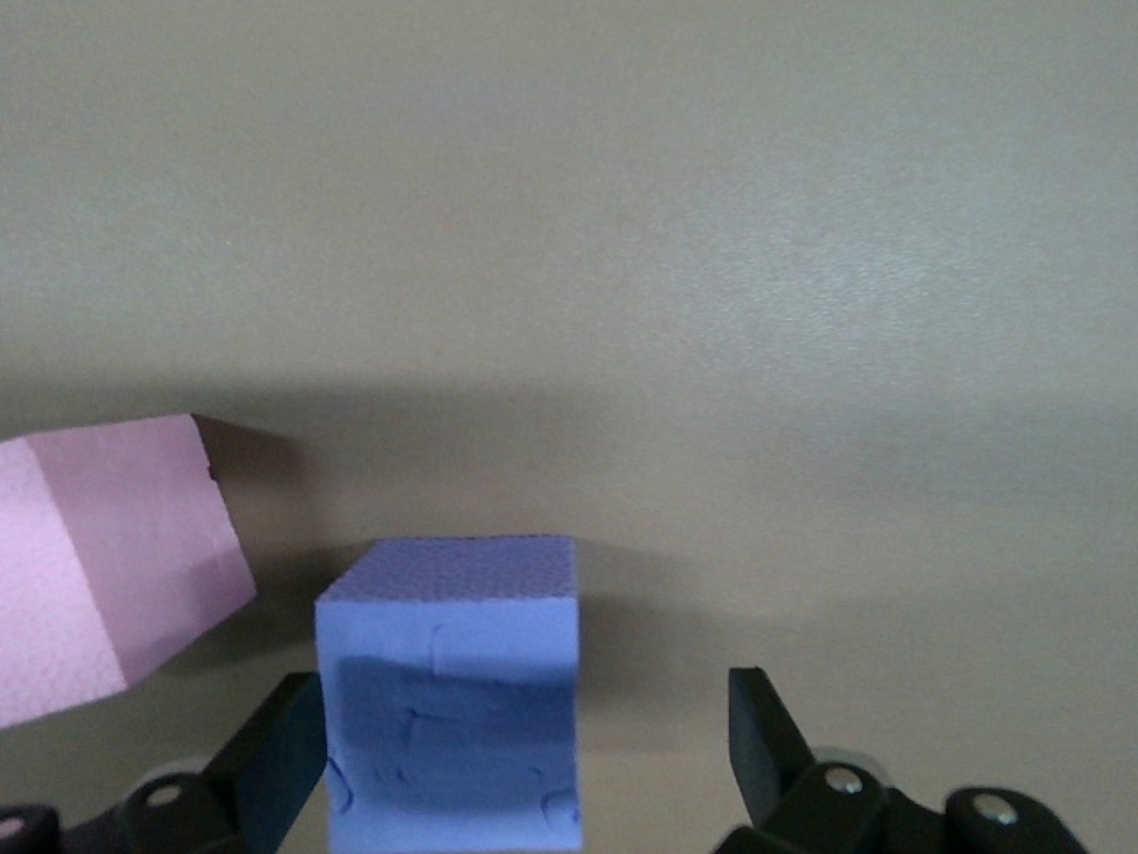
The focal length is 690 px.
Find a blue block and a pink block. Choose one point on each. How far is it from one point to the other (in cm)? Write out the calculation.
Blue block: at (445, 636), depth ≈ 15.4 cm
Pink block: at (125, 564), depth ≈ 16.3 cm
Difference in the image plane ≈ 8.0 cm
Depth difference = 16.3 - 15.4 = 0.9 cm
Total distance = √(difference in the image plane² + depth difference²) = √(8.0² + 0.9²) = 8.1 cm
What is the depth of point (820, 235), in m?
0.205
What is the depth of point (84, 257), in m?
0.204
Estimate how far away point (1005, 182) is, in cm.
20.3
